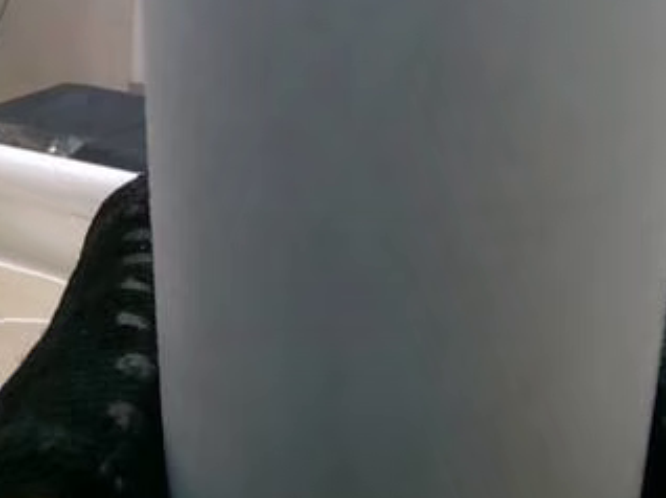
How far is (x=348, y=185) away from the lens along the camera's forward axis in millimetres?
53

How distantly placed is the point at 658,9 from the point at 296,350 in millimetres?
34

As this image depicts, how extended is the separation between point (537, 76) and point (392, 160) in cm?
1.1

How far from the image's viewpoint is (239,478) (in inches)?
2.30

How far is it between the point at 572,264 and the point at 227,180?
0.91 inches

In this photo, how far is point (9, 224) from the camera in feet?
1.483

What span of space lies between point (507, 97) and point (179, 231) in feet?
0.077

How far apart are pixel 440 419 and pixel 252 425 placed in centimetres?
1.2

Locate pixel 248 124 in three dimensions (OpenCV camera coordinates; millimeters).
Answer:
(-5, -8, 54)

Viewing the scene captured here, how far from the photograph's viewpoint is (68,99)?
716 mm

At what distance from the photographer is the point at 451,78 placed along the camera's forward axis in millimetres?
54

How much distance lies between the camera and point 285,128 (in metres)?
0.054

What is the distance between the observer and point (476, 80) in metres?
0.054

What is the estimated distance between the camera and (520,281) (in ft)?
0.181

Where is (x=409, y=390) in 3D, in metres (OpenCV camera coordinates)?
(0.005, 0.009, 0.055)

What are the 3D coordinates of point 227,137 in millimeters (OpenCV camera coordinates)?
(-7, -7, 54)

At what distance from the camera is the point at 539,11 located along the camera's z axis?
0.180 ft
